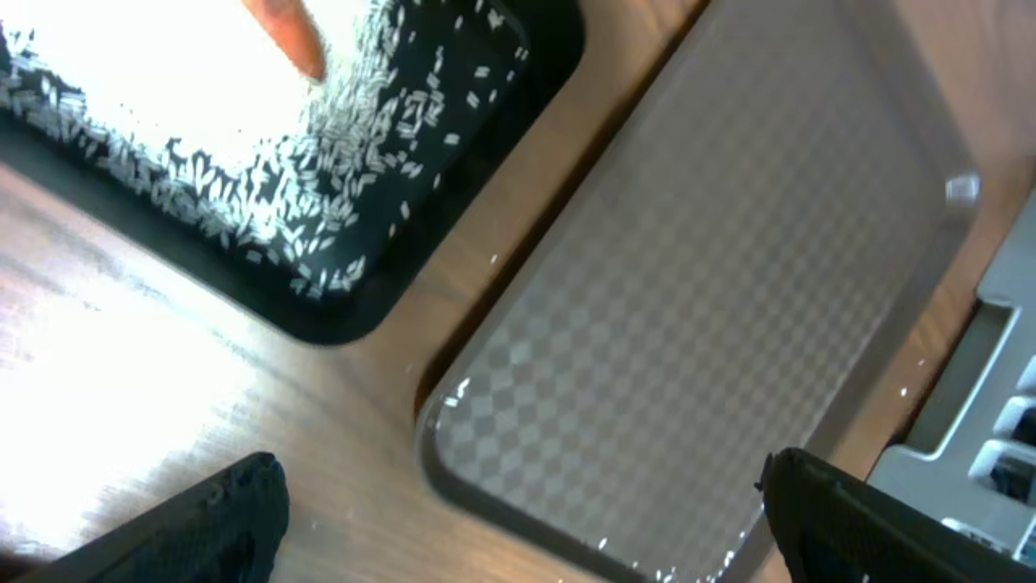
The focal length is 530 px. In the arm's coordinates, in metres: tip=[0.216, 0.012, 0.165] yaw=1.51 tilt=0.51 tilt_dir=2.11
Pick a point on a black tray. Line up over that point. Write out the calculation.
Black tray: pixel (329, 318)
Going straight down, the gripper lands at: (383, 320)
Offset right in the image ~ -0.019 m
Offset up in the image ~ -0.004 m
Image right, in the arm's axes = (cos(yaw), sin(yaw)) = (cos(1.51), sin(1.51)) = (0.061, 0.998)
Image up, in the arm's axes = (-sin(yaw), cos(yaw)) = (-0.998, 0.061)
Move = offset right * image right + offset up * image up = -0.019 * (0.061, 0.998) + (-0.004) * (-0.998, 0.061) = (0.003, -0.019) m
New position = tip + move = (0.216, 0.012) + (0.003, -0.019) = (0.219, -0.007) m
Length of the move = sqrt(0.003**2 + (-0.019)**2) = 0.019 m
Lined up to begin with (within 0.02 m)? 0.019 < 0.02, so yes
